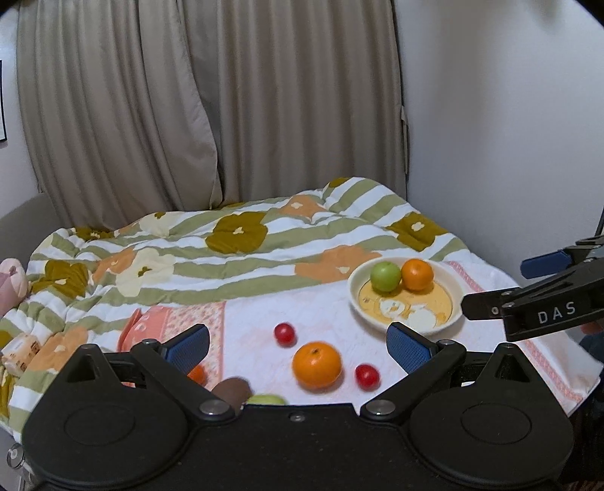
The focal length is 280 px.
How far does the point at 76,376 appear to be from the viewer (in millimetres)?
68

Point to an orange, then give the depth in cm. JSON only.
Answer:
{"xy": [416, 274], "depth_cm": 44.3}

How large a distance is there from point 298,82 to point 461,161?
85.7 cm

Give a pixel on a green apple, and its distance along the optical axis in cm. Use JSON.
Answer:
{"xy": [385, 277], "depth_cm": 44.8}

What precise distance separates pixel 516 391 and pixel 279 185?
151.7 cm

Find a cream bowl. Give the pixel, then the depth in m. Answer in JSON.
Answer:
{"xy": [355, 291], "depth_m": 0.457}

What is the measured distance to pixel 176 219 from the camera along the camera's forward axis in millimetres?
1258

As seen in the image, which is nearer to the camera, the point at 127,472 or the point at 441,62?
the point at 127,472

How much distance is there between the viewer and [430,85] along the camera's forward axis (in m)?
1.032

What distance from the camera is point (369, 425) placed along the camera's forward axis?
57mm

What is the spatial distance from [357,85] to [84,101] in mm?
1480

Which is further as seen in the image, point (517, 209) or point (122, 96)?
point (122, 96)

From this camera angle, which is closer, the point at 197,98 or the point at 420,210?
the point at 197,98

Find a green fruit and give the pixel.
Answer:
[266, 399]

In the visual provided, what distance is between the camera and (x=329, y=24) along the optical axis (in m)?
1.027

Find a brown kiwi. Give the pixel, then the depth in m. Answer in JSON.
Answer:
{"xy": [234, 391], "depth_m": 0.300}

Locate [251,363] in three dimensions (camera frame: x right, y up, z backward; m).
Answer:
(-0.065, -0.142, -0.376)

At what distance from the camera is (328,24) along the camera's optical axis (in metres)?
1.026

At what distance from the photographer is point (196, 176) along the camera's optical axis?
1.232 metres

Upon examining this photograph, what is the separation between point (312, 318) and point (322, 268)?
17.21 inches

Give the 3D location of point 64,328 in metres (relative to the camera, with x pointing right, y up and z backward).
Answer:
(-0.813, -0.227, -0.713)

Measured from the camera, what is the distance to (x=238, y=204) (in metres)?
1.413
